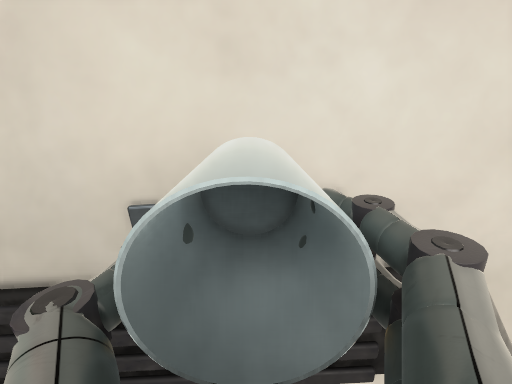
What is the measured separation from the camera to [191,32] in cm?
22.3

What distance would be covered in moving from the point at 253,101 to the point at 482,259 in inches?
8.59

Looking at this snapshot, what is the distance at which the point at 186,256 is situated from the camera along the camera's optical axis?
112 millimetres

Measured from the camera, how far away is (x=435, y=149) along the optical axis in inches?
10.30

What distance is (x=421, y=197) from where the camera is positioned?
0.920ft

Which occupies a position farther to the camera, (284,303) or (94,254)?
(94,254)

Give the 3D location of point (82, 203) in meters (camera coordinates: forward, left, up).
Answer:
(0.280, 0.195, -0.013)

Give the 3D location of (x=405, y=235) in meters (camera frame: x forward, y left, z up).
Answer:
(0.078, -0.047, -0.014)

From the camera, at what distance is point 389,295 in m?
0.085

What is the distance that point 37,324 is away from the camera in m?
0.064

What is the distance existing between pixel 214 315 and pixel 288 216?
0.078 m

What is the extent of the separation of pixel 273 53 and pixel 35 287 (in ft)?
1.284

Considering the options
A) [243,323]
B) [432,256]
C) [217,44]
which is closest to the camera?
[432,256]

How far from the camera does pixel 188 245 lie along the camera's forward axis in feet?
0.388

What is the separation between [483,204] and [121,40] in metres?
0.414

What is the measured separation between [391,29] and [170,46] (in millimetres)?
200

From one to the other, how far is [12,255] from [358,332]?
15.83 inches

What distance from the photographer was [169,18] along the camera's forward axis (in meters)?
0.220

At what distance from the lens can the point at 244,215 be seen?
158 mm

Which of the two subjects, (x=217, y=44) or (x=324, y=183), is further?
(x=324, y=183)

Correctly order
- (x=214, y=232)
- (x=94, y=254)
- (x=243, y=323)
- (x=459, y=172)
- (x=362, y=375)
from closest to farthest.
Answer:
1. (x=243, y=323)
2. (x=214, y=232)
3. (x=459, y=172)
4. (x=94, y=254)
5. (x=362, y=375)

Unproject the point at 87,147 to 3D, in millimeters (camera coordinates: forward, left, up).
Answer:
(258, 175, 46)

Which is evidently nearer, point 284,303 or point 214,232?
point 284,303
